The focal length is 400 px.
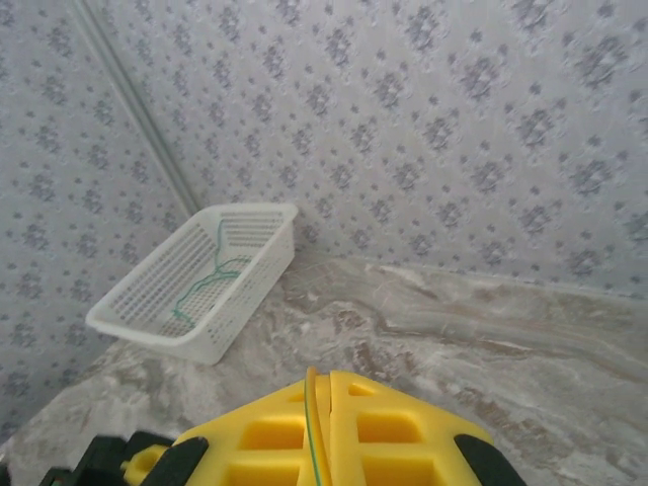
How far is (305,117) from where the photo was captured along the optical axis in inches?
24.39

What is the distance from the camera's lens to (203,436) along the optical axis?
64 mm

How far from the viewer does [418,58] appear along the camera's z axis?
476 millimetres

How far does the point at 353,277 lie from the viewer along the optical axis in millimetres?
696

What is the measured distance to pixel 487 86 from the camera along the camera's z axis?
45.4 centimetres

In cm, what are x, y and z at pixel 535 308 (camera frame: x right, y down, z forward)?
(28.4, 8.8, 53.2)

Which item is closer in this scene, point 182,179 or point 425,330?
point 425,330

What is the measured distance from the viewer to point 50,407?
0.66 metres

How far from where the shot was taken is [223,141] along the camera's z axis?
75.6 centimetres

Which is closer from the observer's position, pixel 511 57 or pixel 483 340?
pixel 511 57

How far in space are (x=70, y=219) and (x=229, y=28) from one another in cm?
45.4

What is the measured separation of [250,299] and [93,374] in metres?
0.32

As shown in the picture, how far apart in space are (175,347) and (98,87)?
534mm

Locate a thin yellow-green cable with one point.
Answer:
(317, 430)

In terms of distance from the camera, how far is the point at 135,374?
0.66 metres

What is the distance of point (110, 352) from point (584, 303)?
0.78m

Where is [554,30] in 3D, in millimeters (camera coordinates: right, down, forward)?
(229, -212, 390)

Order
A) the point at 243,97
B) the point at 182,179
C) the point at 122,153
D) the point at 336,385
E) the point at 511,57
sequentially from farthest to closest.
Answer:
the point at 182,179, the point at 122,153, the point at 243,97, the point at 511,57, the point at 336,385
